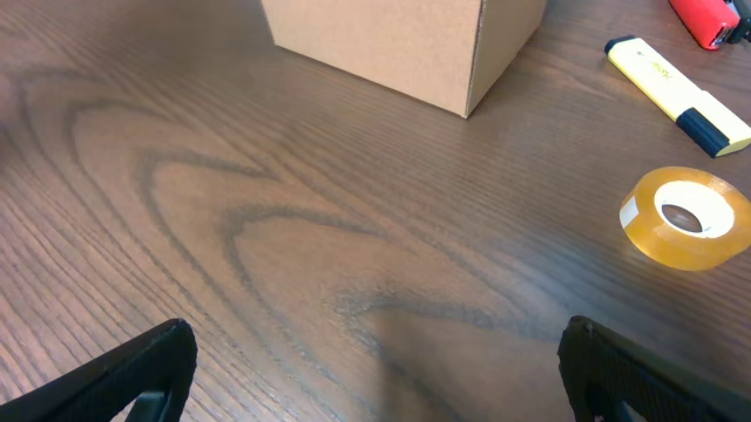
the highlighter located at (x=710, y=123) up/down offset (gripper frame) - up 23 mm
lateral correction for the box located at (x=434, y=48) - right
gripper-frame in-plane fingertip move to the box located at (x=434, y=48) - right 39 mm and up 64 mm
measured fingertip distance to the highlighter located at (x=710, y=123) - 264 mm
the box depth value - 242 mm
